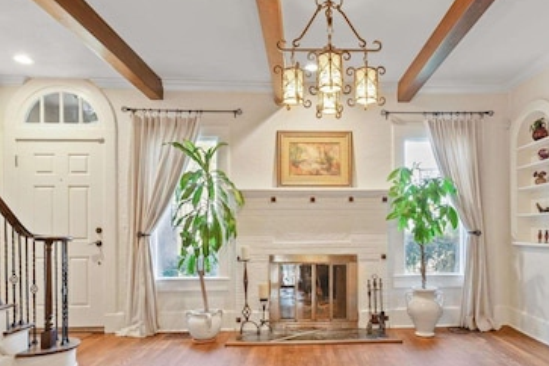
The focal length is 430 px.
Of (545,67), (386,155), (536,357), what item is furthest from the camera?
(386,155)

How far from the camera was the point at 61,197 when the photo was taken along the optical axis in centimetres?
509

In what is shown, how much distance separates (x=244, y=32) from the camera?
3802 millimetres

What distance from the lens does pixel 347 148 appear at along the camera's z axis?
4950 mm

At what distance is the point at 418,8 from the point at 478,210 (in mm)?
2450

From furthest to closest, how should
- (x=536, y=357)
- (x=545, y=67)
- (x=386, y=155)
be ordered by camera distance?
(x=386, y=155) > (x=545, y=67) > (x=536, y=357)

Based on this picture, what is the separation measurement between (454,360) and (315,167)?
2484 mm

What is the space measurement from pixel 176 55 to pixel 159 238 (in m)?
2.00

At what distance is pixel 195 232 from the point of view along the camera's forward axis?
14.9 feet

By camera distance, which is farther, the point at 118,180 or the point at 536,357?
the point at 118,180

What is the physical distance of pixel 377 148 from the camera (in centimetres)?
495

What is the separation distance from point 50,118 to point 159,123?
3.97 feet

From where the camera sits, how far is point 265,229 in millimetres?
4921

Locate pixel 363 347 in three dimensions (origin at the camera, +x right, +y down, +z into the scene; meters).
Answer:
(0.87, 1.59, 4.03)

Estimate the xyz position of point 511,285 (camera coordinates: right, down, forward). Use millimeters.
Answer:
(2712, 1165, 4605)

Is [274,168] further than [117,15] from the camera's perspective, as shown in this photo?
Yes

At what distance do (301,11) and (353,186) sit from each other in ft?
7.02

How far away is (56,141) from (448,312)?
4.77 m

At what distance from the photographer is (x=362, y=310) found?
15.5 feet

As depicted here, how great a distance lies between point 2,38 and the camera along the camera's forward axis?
4145 millimetres

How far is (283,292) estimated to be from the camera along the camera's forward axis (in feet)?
16.0

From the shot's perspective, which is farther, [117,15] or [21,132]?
[21,132]

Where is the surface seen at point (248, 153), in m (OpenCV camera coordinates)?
(-0.27, -0.32, 5.03)
